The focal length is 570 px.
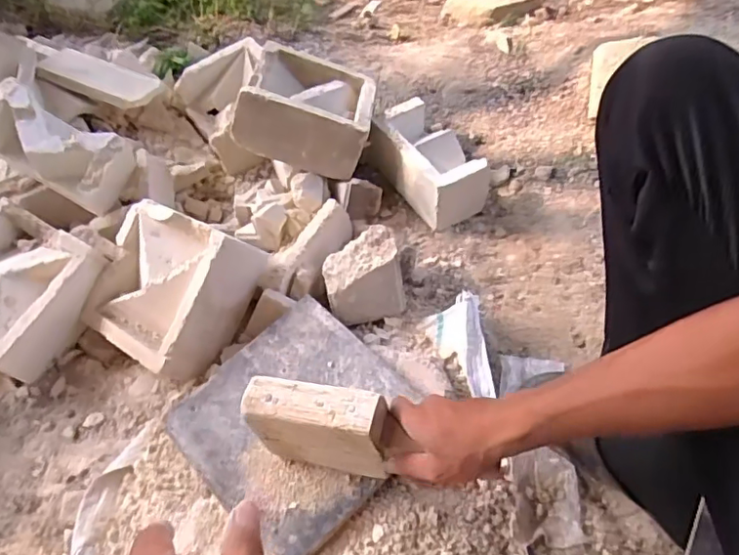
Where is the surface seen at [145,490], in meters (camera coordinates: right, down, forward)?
(-0.259, 0.246, 0.657)

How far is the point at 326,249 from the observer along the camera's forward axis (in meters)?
0.831

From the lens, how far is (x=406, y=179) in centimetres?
91.9

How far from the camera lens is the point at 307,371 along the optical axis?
2.307 feet

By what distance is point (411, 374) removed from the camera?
27.42 inches

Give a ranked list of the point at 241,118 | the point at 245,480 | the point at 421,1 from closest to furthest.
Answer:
the point at 245,480 → the point at 241,118 → the point at 421,1

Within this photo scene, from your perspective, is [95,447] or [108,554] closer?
[108,554]

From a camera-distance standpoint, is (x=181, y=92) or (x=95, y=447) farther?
(x=181, y=92)

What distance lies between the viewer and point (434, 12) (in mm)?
1637

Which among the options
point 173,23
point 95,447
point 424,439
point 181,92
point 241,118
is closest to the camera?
point 424,439

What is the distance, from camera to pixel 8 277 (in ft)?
2.665

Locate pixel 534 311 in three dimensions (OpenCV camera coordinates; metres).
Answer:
(0.235, 0.048, 0.807)

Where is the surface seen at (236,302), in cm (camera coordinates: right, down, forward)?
(-18.2, 3.4, 77.8)

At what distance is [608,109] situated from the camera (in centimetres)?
46.2

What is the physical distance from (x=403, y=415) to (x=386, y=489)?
128 millimetres

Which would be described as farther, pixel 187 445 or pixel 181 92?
pixel 181 92

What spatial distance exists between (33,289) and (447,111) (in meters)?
0.751

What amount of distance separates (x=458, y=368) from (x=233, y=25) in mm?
957

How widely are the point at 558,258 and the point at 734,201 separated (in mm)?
446

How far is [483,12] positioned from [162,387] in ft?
4.046

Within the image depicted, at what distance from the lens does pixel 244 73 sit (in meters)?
1.081

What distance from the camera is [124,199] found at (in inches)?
39.38

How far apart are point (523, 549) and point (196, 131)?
89.6cm
